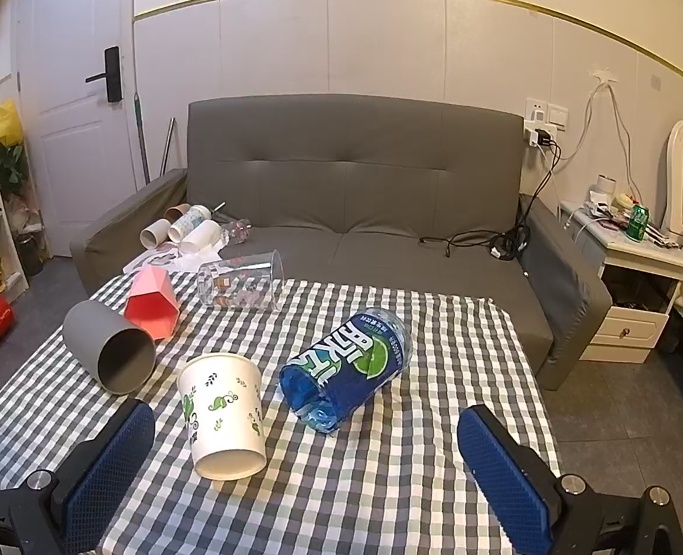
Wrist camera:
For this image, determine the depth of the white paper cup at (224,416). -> ~8.9 in
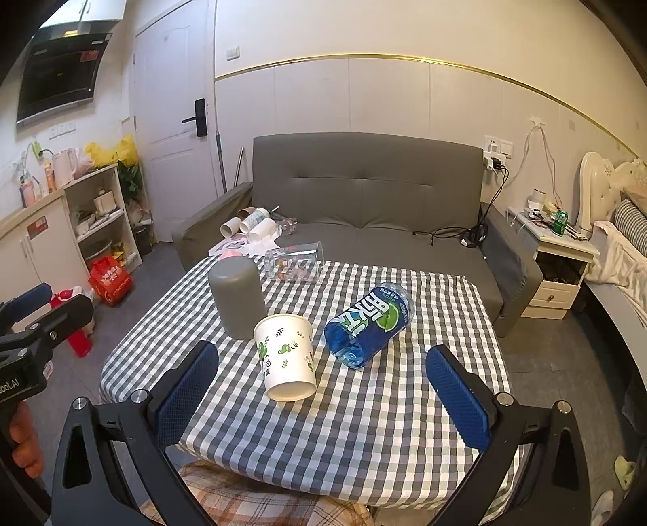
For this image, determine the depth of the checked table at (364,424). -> ~8.7 in
